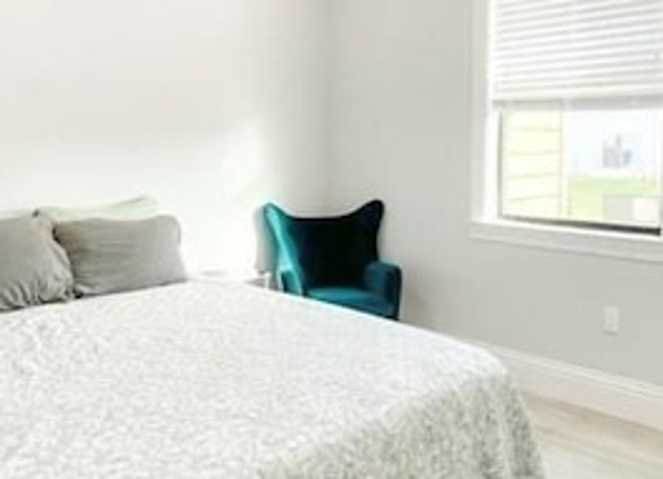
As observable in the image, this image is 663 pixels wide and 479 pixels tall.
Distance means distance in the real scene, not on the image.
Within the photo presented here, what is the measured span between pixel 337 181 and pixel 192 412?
2.90 m

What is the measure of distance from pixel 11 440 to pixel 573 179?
9.10ft

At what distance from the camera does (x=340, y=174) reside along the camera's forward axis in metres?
4.53

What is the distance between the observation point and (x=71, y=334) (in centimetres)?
245

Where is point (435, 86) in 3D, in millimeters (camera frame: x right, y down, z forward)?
(594, -893, 3926)

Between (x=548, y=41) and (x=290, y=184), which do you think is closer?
(x=548, y=41)

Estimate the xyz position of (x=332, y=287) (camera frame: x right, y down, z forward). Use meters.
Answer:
(0.00, 0.26, 4.14)

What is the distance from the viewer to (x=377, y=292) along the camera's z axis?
3.90 meters

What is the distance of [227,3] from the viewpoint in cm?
387

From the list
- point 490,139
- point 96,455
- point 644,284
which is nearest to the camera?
point 96,455

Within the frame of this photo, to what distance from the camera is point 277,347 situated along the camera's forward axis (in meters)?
2.31

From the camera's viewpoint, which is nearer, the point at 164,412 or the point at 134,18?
the point at 164,412

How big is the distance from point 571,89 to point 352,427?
228 cm

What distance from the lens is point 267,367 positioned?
213 cm

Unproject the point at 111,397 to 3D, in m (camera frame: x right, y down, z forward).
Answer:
(-0.60, 0.42, 1.91)

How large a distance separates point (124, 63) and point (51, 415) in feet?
7.21

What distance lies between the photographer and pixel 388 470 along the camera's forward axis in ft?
5.99

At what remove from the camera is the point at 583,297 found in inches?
133

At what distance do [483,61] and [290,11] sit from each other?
4.22ft

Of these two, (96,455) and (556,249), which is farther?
(556,249)

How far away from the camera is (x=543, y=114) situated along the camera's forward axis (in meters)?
3.52

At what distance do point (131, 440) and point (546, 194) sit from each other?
102 inches

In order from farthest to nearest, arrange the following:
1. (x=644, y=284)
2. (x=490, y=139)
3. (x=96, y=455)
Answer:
(x=490, y=139) > (x=644, y=284) > (x=96, y=455)
